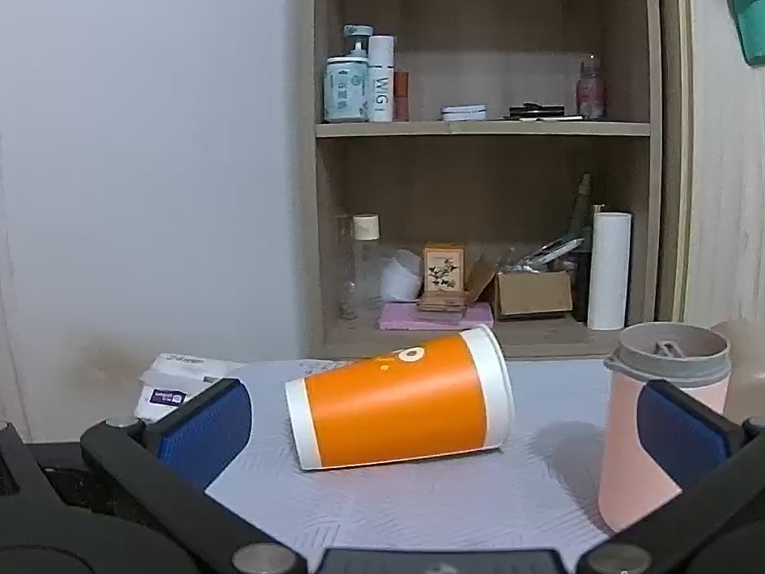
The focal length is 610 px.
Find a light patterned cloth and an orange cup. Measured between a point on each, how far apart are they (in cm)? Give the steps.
Light patterned cloth: pixel (521, 495), depth ≈ 34.0 cm
Orange cup: pixel (440, 396), depth ≈ 35.8 cm
Gap in the image plane ≈ 7.7 cm
Depth gap = 35.8 - 34.0 = 1.8 cm
Distance = √(gap in the image plane² + depth gap²) = √(7.7² + 1.8²) = 7.9 cm
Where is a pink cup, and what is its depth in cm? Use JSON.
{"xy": [625, 499], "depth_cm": 28.5}
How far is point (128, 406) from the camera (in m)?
1.250
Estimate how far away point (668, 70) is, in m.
0.754
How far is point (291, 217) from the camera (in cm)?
117.2
